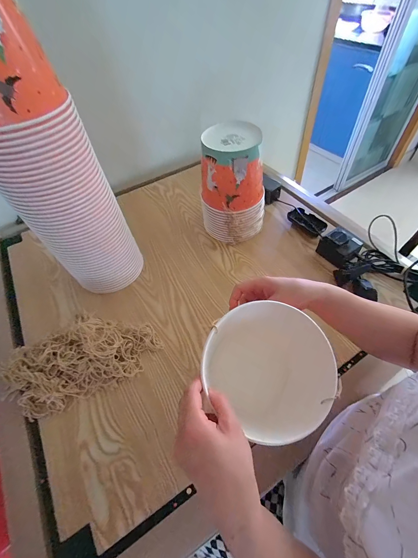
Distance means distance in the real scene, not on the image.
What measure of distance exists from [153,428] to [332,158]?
8.145 ft

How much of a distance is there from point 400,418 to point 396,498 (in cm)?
7.9

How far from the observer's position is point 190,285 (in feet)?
1.880

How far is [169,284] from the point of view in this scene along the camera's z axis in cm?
57.9

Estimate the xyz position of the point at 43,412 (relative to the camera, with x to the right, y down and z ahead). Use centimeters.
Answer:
(-28.7, 23.4, 42.2)

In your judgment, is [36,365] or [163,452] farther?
[36,365]

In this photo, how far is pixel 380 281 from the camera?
0.532m

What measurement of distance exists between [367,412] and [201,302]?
35.7cm

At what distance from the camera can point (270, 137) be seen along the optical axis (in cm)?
143.6

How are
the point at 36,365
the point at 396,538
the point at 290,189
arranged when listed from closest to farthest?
the point at 396,538 → the point at 36,365 → the point at 290,189

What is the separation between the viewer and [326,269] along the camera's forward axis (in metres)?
0.576

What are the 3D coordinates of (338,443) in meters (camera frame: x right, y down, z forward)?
(0.190, 0.241, 0.328)

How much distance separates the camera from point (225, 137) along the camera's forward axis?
0.534 m

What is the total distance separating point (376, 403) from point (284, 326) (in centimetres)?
18.2

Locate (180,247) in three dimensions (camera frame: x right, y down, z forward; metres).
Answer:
(-0.074, -0.080, 0.653)

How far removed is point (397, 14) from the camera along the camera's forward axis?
1.357 m

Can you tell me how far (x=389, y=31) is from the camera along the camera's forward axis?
1465 mm

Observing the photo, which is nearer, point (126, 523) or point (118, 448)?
point (126, 523)

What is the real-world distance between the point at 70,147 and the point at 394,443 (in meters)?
0.584

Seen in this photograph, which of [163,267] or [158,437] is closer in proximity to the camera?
[158,437]

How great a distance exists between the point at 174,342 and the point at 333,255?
41.9 centimetres

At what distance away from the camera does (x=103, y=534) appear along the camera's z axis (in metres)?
0.324

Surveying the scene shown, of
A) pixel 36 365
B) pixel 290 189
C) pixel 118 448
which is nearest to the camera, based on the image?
pixel 118 448
